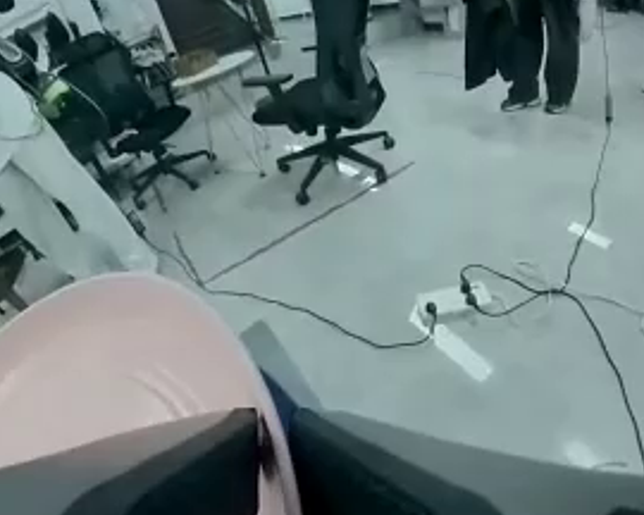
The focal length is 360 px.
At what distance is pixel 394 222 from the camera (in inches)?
61.54

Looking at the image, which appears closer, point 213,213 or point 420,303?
point 420,303

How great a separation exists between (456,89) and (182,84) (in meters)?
1.91

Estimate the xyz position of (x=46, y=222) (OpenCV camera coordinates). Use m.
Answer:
(-1.192, -0.137, 1.291)

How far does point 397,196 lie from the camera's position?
66.58 inches

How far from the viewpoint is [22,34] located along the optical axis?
1.67 metres

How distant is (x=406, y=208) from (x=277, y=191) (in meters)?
0.74

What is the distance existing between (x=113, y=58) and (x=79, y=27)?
55.8 cm

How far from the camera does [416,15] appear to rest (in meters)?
3.59

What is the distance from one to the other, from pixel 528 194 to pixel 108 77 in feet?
8.54

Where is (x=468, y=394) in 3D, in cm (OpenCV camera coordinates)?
(41.8, 38.8, 98.2)

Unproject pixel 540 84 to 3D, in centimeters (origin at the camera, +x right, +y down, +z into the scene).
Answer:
(156.6, -117.6, 222.5)

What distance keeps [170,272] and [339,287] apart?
2.816ft

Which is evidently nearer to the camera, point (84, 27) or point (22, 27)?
point (22, 27)

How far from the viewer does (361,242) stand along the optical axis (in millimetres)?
1529

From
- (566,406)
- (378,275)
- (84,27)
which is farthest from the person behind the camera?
(84,27)

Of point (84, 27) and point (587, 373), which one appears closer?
point (587, 373)

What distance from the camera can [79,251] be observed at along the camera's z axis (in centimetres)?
145.0

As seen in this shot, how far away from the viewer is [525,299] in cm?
115.3

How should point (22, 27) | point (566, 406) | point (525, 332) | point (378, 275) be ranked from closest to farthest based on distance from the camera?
point (566, 406) → point (525, 332) → point (378, 275) → point (22, 27)

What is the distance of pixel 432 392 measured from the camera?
39.80 inches

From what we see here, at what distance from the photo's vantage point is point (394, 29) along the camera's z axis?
152.22 inches

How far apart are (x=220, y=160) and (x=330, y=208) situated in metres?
1.15
